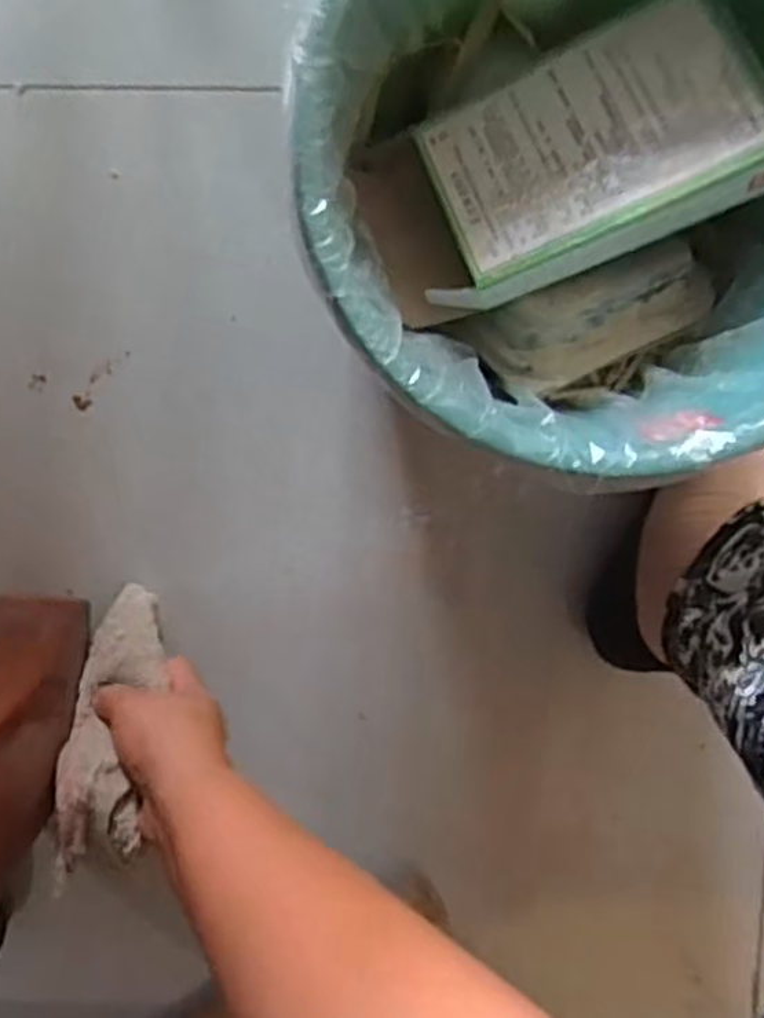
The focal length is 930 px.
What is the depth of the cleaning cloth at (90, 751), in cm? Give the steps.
Endpoints: (129, 583), (95, 852)
Physical size ~ 15.2 cm
Size in pixels = sqrt((129 - 95)**2 + (852 - 583)**2) = 271 px
Depth = focal length * physical size / size in pixels = 930 * 15.2 / 271 = 52.2 cm
